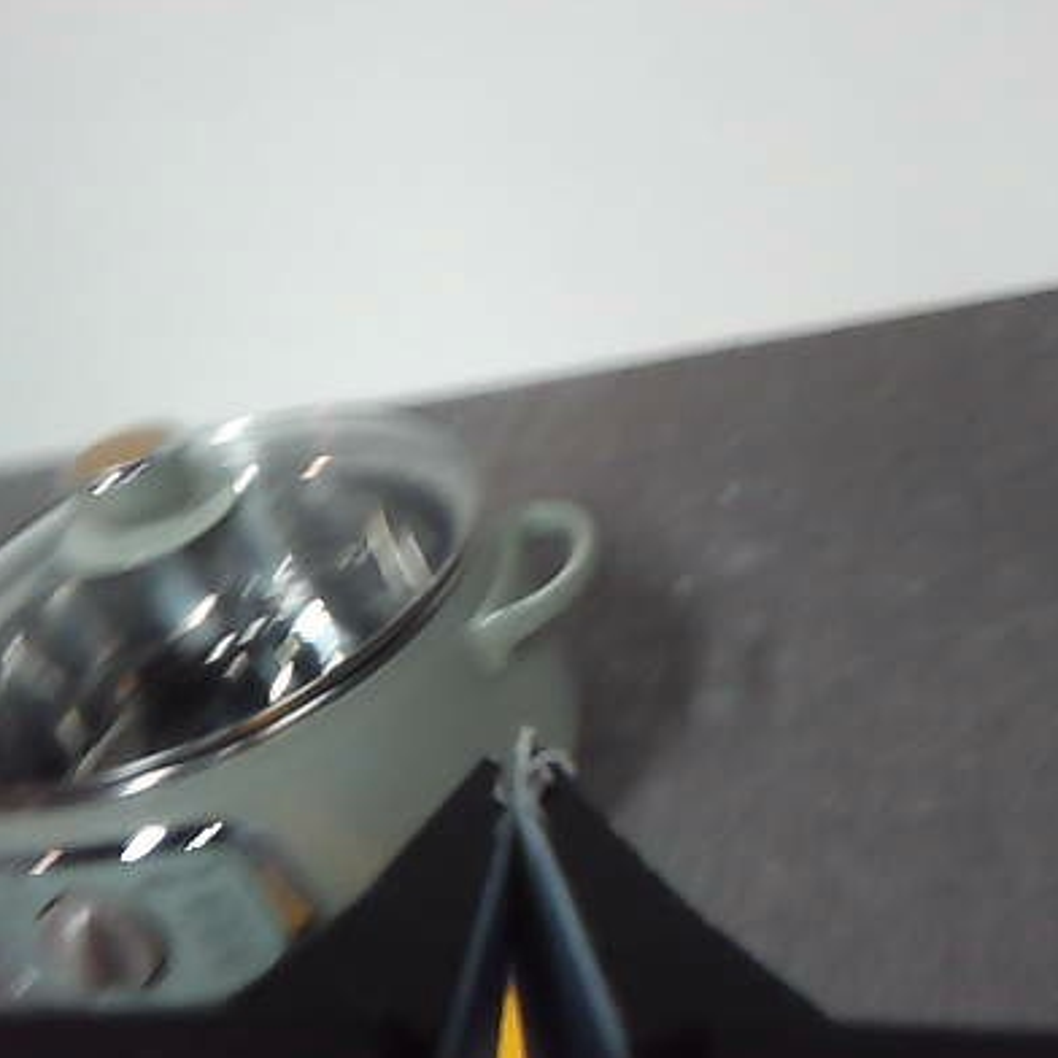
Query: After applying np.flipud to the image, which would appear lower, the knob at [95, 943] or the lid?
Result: the lid
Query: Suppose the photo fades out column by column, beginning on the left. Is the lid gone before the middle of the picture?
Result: yes
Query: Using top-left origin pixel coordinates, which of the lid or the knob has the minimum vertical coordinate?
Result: the lid
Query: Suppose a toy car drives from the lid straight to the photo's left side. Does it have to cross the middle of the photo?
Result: no
